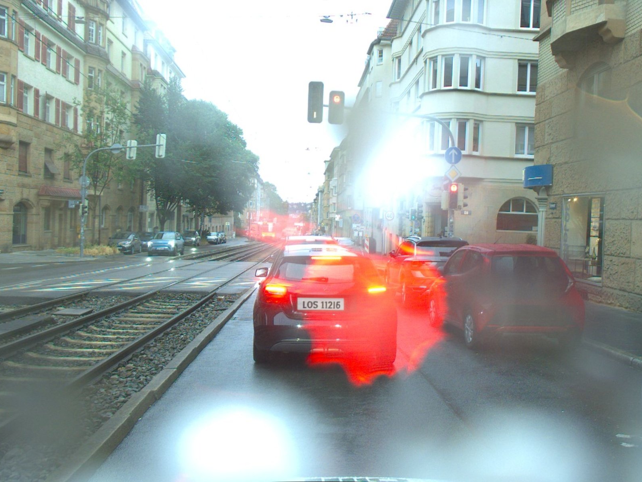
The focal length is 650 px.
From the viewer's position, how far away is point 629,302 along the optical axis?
45.0 feet

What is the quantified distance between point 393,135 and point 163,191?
2182 centimetres

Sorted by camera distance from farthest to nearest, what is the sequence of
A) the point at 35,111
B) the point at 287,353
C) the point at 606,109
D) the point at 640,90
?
1. the point at 35,111
2. the point at 606,109
3. the point at 640,90
4. the point at 287,353

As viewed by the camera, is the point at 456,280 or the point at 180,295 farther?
the point at 180,295

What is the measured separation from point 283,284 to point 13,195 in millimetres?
32982

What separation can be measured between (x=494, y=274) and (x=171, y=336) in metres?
5.06

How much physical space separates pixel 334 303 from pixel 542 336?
10.8 feet

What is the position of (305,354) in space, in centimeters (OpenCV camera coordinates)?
(-17, 125, 755)

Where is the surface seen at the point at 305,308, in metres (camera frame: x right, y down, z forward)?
(-0.18, 0.75, 7.56)

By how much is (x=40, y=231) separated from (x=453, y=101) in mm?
25627

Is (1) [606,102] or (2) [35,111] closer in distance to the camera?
(1) [606,102]

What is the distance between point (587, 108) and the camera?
16.6m

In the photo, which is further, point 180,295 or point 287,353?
point 180,295

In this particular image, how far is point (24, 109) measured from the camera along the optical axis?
3700cm

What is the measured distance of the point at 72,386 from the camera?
6375 mm

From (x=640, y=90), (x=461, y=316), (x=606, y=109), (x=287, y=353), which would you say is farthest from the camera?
(x=606, y=109)

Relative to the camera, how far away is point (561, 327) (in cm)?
900

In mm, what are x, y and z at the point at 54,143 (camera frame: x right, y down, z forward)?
(-17118, -5943, 41666)

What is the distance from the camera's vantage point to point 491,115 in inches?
1353

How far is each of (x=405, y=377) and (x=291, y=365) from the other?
1349mm

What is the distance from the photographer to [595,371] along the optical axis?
25.6 ft

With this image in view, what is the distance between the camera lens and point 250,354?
8.58 metres

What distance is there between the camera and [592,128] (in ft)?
53.0
